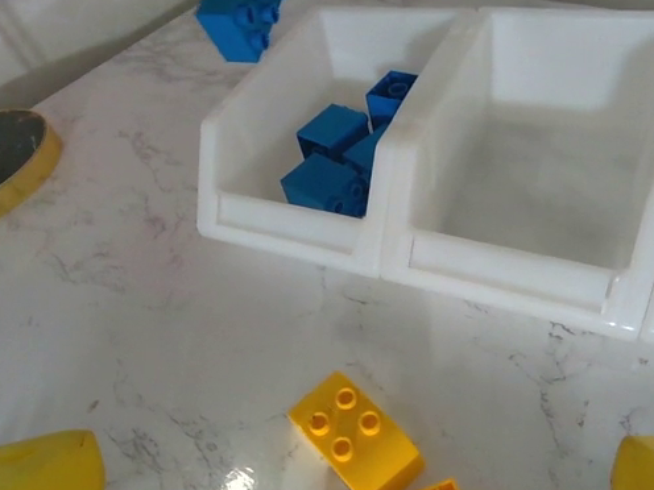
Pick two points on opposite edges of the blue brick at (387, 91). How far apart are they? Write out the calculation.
True span ≈ 3.9 cm
Endpoints: (371, 120), (400, 71)
Apparent span = √((400 − 371)² + (120 − 71)²) = 57 px
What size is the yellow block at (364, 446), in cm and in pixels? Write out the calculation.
True span ≈ 5.8 cm
Endpoints: (315, 389), (401, 489)
Apparent span = √((401 − 315)² + (489 − 389)²) = 132 px
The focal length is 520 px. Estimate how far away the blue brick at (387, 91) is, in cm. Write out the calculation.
Distance from the camera = focal length × true span / apparent span = 520 × 3.9 / 57 = 35.6 cm
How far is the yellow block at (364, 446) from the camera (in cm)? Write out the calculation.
Distance from the camera = focal length × true span / apparent span = 520 × 5.8 / 132 = 22.8 cm
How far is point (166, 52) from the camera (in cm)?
55.3
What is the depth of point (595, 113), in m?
0.33
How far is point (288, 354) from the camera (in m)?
0.28
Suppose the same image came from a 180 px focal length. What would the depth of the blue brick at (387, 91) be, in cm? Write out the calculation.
Distance from the camera = focal length × true span / apparent span = 180 × 3.9 / 57 = 12.3 cm
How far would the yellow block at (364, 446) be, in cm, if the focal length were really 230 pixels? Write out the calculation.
Distance from the camera = focal length × true span / apparent span = 230 × 5.8 / 132 = 10.1 cm
